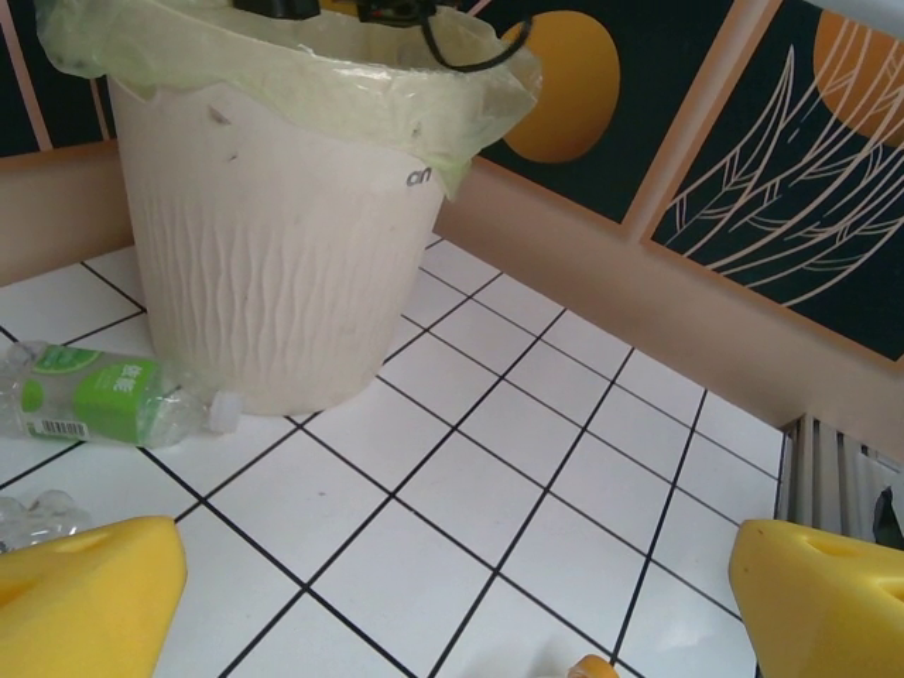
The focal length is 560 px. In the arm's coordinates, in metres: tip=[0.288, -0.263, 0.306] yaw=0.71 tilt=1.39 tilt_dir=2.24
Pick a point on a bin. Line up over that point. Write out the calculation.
Bin: at (270, 254)
Going straight down, the gripper lands: below the image
Offset right in the image ≈ -0.092 m
Offset up in the image ≈ 0.266 m
Image right, in the arm's axes = (cos(yaw), sin(yaw)) = (cos(0.71), sin(0.71)) = (0.758, 0.652)
Image up, in the arm's axes = (-sin(yaw), cos(yaw)) = (-0.652, 0.758)
Move = offset right × image right + offset up × image up = -0.092 × (0.758, 0.652) + 0.266 × (-0.652, 0.758) = (-0.243, 0.142) m
New position = tip + move = (0.288, -0.263) + (-0.243, 0.142) = (0.045, -0.121) m
Distance to move = √((-0.243)² + 0.142²) = 0.281 m
Lined up to begin with (within 0.02 m)? 0.281 ≥ 0.02, so no
